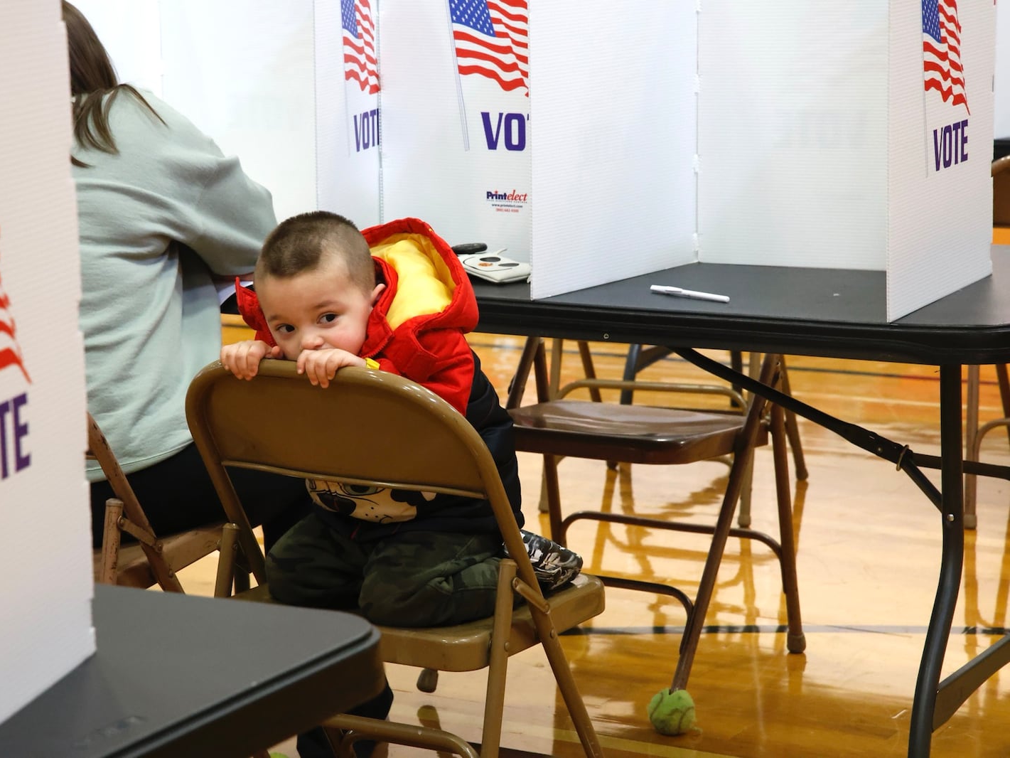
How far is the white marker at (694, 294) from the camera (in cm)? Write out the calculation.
Opposite edges: (649, 287), (730, 300)
Physical size across the view ~ 11.7 cm
Size in the image = sqrt((730 - 649)**2 + (300 - 287)**2) = 82 px
Focal length ~ 3300 px
Depth = focal length * physical size / size in the image = 3300 * 11.7 / 82 = 470.9 cm
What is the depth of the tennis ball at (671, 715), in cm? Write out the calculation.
Opposite edges: (647, 711), (695, 711)
Physical size across the view ~ 7.1 cm
Size in the image = 695 - 647 = 48 px
Depth = focal length * physical size / size in the image = 3300 * 7.1 / 48 = 488.1 cm
